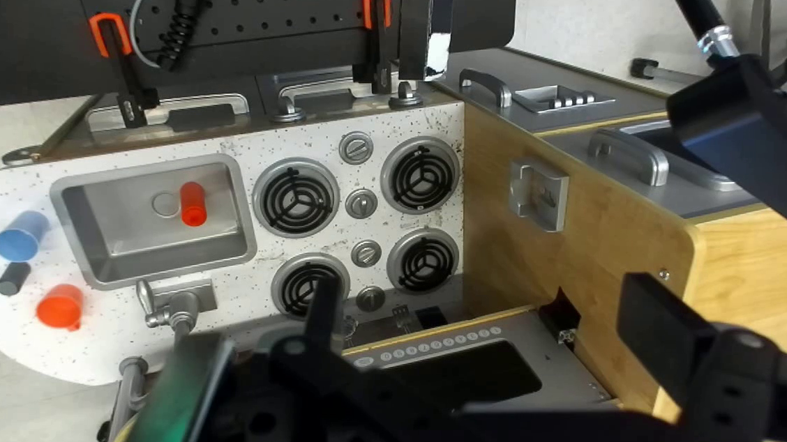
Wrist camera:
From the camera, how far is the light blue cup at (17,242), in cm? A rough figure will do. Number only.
64
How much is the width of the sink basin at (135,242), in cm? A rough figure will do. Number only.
16
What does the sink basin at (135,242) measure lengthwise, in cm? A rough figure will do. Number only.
26
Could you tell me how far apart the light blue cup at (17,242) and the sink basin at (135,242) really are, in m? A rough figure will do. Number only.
0.17
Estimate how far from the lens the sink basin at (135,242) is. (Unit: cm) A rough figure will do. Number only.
80
